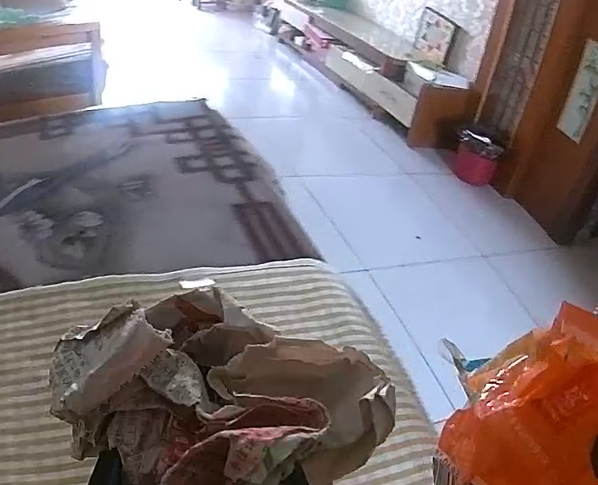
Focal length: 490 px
Of the crumpled paper wad seen at x=223, y=423 and pixel x=138, y=236, which has the smaller depth? Tell me briefly.
=> The crumpled paper wad seen at x=223, y=423, it seems.
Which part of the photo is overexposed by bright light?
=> The upper left part of the floor is washed out by bright light.
please estimate depth for pixel x=128, y=214
Answer in a sentence.
=> The depth is 447 mm.
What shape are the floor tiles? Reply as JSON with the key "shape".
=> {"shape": "square"}
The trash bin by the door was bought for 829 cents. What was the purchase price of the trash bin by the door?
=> 829 cents
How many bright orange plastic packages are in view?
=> There is one bright orange plastic package.
Find the distance between pixel x=192, y=172 and the camera. Answer in a sentence.
=> It's 525 mm away.
